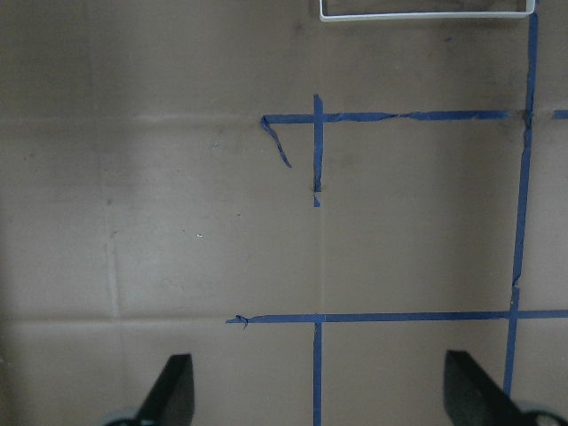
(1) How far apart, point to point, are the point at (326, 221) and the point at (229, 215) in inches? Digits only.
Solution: 4.5
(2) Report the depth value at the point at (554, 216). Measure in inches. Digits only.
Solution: 19.0
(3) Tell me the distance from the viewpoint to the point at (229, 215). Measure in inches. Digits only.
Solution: 19.0
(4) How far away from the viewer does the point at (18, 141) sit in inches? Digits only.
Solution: 18.4
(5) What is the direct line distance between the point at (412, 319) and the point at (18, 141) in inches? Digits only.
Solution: 19.9
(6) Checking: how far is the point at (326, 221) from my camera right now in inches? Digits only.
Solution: 19.1
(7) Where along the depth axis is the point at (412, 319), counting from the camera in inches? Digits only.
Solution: 19.8
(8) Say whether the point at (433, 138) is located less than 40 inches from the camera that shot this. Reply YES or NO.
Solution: YES.
